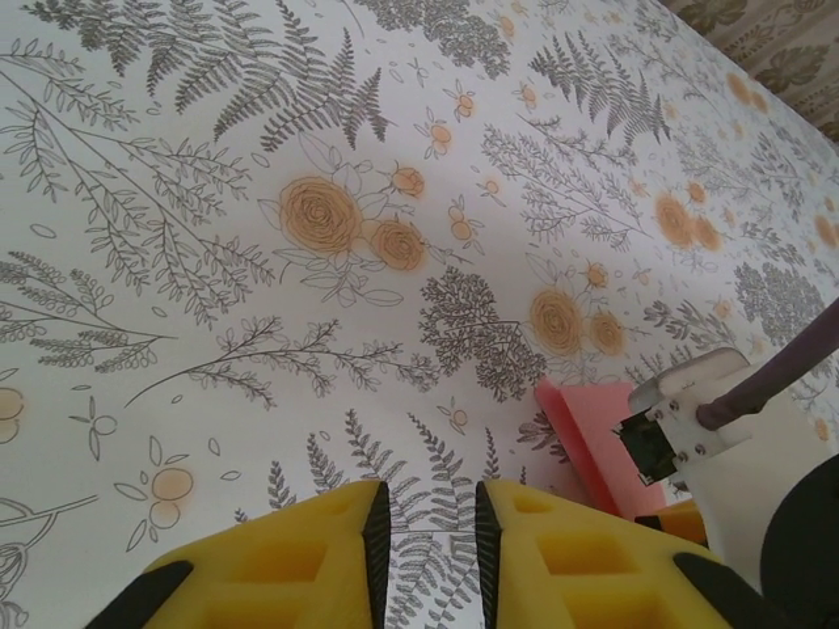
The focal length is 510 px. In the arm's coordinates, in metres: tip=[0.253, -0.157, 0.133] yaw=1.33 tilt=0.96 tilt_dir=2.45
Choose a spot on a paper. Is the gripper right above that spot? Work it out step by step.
Paper: pixel (310, 232)
Where the gripper would land: (263, 509)
Offset right in the image ≈ 0.008 m
Offset up in the image ≈ 0.120 m
Image right, in the arm's axes = (cos(yaw), sin(yaw)) = (cos(1.33), sin(1.33)) = (0.238, 0.971)
Image up, in the arm's axes = (-sin(yaw), cos(yaw)) = (-0.971, 0.238)
Move = offset right * image right + offset up * image up = 0.008 * (0.238, 0.971) + 0.120 * (-0.971, 0.238) = (-0.115, 0.036) m
Target = tip + move = (0.253, -0.157) + (-0.115, 0.036) = (0.138, -0.121) m
Length of the move = sqrt((-0.115)^2 + 0.036^2) = 0.121 m
Lined up (within 0.02 m)? 0.121 >= 0.02, so no
